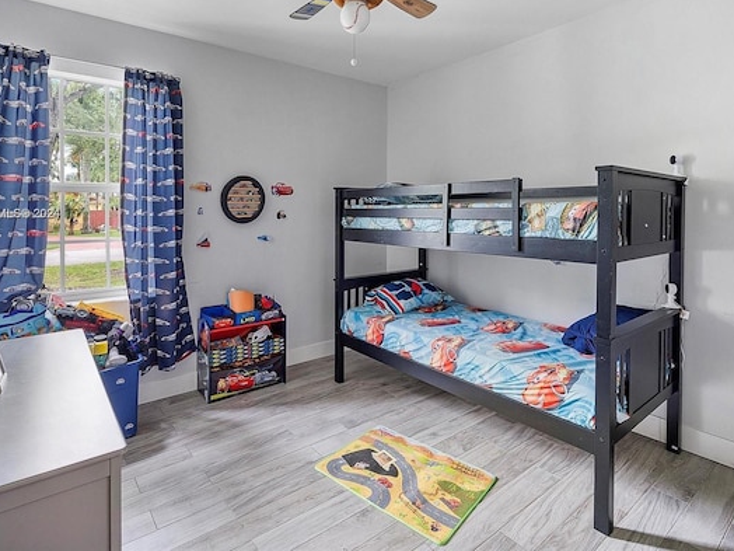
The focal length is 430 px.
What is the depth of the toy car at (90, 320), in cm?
258.4
